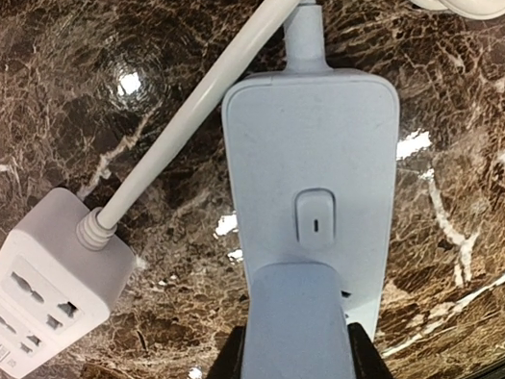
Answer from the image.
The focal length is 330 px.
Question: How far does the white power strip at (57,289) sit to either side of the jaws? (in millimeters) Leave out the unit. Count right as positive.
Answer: -90

